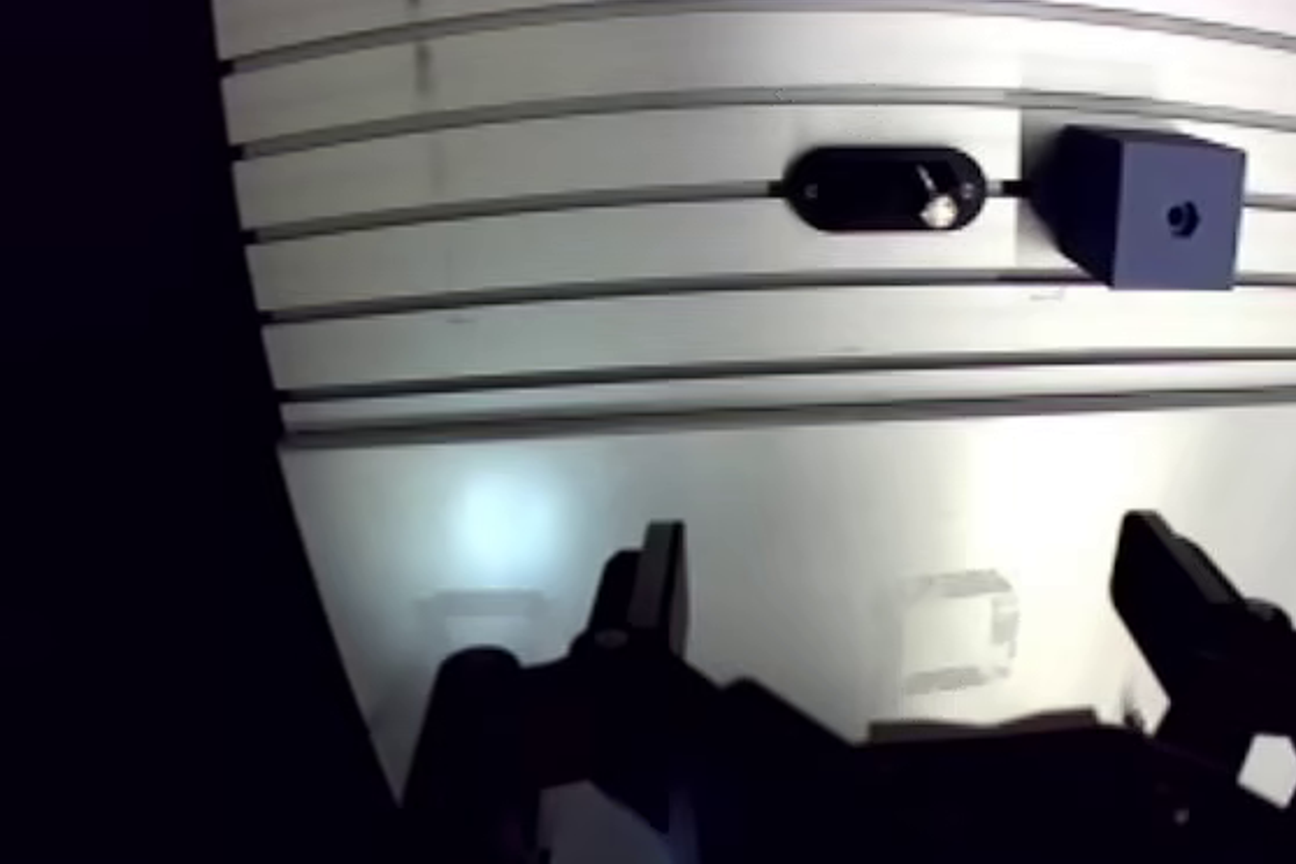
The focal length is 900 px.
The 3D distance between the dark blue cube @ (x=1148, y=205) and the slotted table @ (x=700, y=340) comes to 25 cm.
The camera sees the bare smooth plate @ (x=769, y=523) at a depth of 53 cm.
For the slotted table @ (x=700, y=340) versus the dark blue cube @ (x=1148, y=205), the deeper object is the slotted table.
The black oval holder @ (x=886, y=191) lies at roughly 44 cm from the camera.
